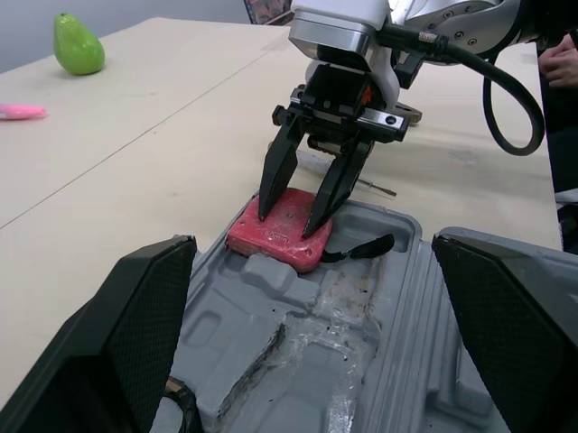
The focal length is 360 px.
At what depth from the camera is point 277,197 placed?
24.1 cm

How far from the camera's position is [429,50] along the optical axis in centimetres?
16.4

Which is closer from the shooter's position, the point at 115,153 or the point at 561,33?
the point at 561,33

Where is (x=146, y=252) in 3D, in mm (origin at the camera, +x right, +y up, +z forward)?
(-31, -7, 79)

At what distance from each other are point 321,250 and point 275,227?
0.033 meters

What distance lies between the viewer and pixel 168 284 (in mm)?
80

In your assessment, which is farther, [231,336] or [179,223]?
[179,223]

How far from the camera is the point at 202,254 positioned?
217mm

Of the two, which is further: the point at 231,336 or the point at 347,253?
the point at 347,253

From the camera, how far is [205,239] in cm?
24.9

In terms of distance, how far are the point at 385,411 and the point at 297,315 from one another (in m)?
0.062

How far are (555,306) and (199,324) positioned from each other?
0.161 metres

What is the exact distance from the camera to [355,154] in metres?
0.225

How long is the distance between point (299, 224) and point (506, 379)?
0.164 metres

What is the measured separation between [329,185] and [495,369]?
159 millimetres

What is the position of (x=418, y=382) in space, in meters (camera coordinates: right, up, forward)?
(0.058, -0.070, 0.153)

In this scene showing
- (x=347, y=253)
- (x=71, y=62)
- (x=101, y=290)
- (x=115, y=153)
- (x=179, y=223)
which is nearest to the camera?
(x=101, y=290)

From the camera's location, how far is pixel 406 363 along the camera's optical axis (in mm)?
162

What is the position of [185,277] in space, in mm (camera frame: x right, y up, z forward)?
(-26, -15, 93)

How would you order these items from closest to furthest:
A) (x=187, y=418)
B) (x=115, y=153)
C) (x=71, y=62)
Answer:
(x=187, y=418) → (x=115, y=153) → (x=71, y=62)

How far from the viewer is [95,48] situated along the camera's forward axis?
0.526 m

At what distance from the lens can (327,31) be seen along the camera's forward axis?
0.551 feet

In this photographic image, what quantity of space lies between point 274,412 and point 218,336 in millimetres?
47
